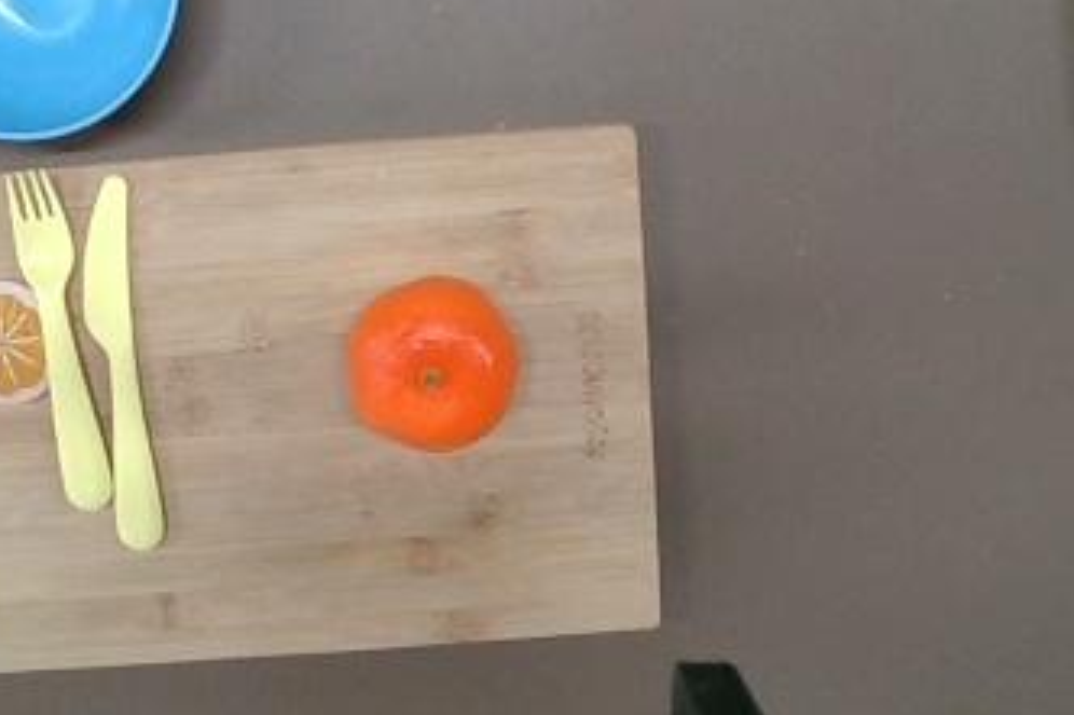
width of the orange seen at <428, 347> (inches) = 3
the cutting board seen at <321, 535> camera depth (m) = 0.58
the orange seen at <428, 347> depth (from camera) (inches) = 20
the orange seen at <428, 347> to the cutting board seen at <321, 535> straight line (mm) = 127
